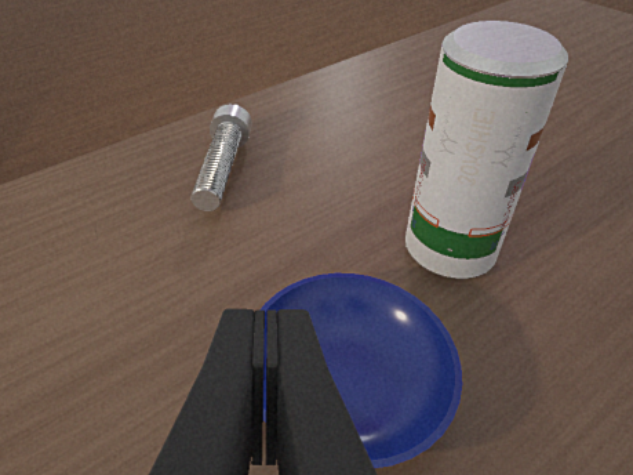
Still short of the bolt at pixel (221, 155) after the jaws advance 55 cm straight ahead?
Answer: nope
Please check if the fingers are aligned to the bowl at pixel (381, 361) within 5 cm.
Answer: nope
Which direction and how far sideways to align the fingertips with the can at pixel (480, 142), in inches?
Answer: right 4 in
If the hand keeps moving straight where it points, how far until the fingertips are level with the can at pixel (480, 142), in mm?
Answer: about 112 mm
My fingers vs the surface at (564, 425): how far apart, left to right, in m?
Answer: right 0.13 m
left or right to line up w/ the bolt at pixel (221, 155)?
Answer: left
